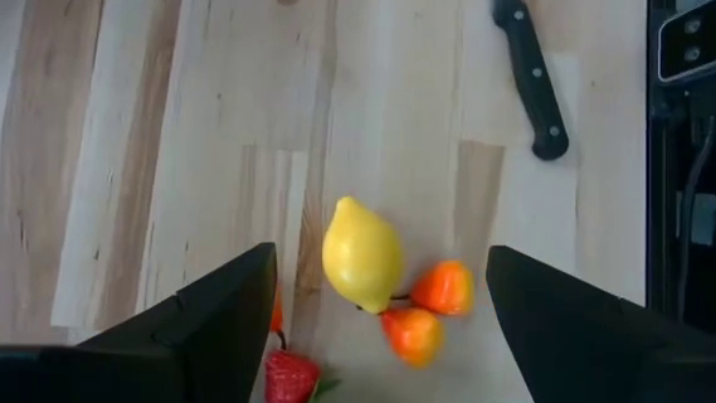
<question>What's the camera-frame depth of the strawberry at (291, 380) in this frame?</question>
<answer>Approximately 8.4in.</answer>
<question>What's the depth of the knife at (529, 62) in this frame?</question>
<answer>Approximately 10.5in.</answer>
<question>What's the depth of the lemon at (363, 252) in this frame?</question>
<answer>Approximately 8.3in.</answer>
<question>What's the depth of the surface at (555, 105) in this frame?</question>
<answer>Approximately 10.4in.</answer>
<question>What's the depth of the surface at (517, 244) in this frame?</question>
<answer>Approximately 10.4in.</answer>
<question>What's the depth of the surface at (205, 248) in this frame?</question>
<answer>Approximately 9.3in.</answer>
